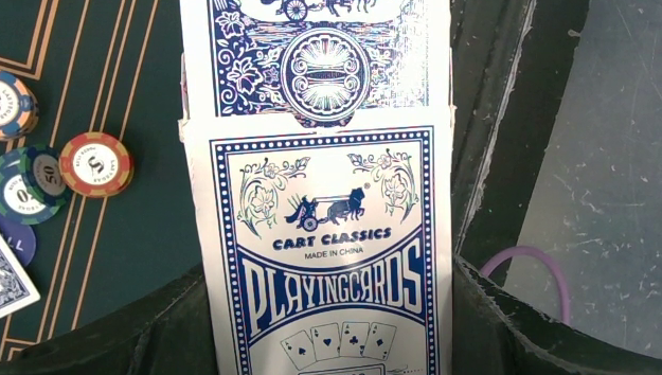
The distance from the camera to pixel x=235, y=87 is 10.4 cm.
The distance from the camera to pixel x=494, y=259 is 36.1 cm.
The distance from the camera to pixel x=267, y=295 is 11.2 cm.
The distance from the camera to pixel x=19, y=136 is 29.4 cm.
The distance from the camera to pixel x=657, y=110 is 36.8 cm.
The distance from the camera to pixel x=511, y=160 is 35.4 cm.
The Euclidean distance from pixel x=235, y=87 to pixel x=69, y=18 measures 26.2 cm.
The photo places pixel x=69, y=18 at a depth of 30.3 cm.
